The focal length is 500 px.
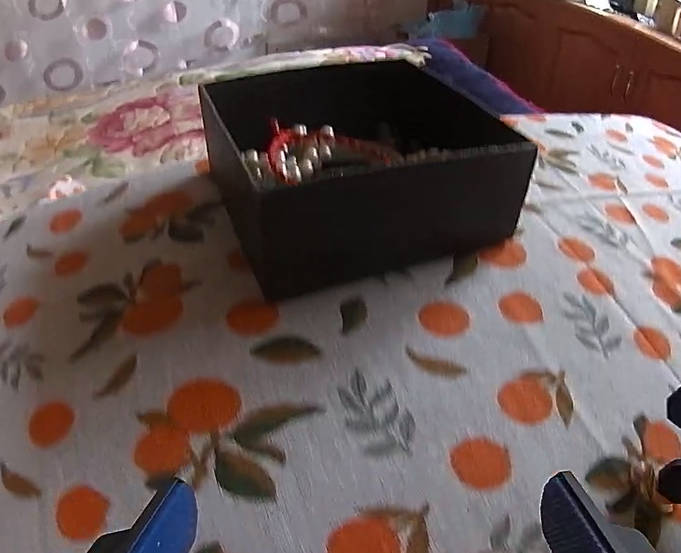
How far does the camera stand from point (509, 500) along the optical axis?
0.14m

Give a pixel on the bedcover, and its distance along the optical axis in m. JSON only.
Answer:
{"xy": [291, 365], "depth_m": 0.183}

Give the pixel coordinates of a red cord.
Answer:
[299, 158]

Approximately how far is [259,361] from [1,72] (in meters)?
2.04

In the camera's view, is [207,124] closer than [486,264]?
No

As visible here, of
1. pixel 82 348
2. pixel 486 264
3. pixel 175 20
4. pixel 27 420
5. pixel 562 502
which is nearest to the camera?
pixel 562 502

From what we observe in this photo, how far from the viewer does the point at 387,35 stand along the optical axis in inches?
81.42

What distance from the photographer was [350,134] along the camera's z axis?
29.3 cm

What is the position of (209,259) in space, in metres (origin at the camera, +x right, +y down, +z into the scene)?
(-0.061, -0.009, 0.228)

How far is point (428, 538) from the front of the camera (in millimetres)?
134

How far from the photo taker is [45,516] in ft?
0.44

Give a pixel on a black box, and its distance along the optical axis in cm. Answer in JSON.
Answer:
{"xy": [372, 211], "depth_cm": 19.3}

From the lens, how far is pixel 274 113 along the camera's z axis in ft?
0.90

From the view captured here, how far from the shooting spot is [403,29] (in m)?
1.98

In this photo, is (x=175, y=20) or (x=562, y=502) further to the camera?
(x=175, y=20)

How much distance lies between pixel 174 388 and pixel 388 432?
3.16 inches

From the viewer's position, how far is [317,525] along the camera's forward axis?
0.14m

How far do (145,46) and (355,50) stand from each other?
94.7cm

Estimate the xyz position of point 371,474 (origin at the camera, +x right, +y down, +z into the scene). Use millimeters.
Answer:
(10, 63, 151)

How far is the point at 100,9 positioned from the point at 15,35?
0.35 m
